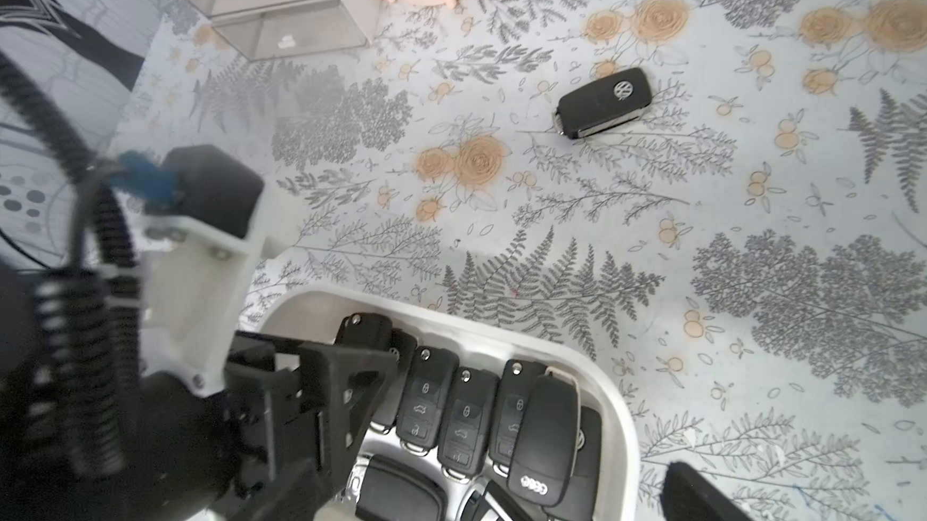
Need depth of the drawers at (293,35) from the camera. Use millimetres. about 349 mm
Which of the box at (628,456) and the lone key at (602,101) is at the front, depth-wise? the box
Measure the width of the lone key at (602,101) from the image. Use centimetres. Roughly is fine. about 4 cm
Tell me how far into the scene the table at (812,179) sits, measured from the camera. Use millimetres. about 228 mm
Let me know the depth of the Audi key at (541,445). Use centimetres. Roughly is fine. about 21 cm
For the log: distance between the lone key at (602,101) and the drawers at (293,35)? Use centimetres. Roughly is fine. about 30 cm
